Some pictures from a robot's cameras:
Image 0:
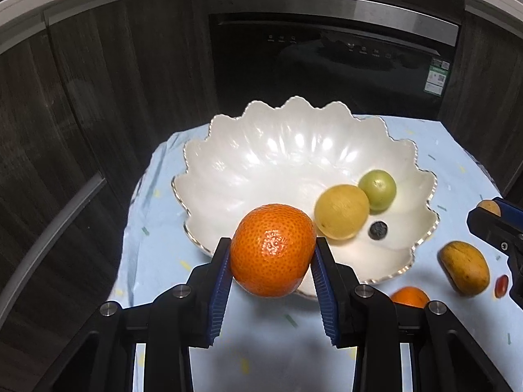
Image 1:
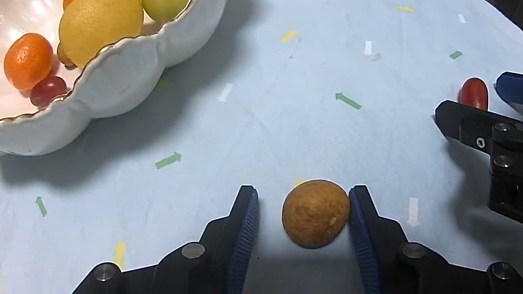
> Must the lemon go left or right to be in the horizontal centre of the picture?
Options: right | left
right
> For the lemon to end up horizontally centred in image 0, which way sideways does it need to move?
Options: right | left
left
